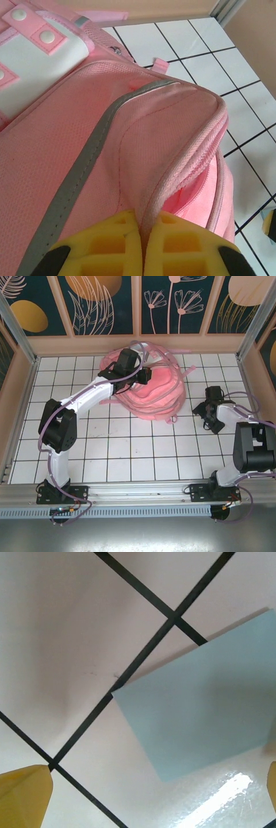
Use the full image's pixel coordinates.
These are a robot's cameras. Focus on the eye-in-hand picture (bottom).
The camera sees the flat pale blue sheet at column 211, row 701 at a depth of 4 inches.
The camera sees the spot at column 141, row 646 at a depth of 4 inches.
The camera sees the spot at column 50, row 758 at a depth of 5 inches.
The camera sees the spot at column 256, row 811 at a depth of 4 inches.
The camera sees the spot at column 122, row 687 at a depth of 4 inches.
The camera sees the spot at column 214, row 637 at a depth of 4 inches.
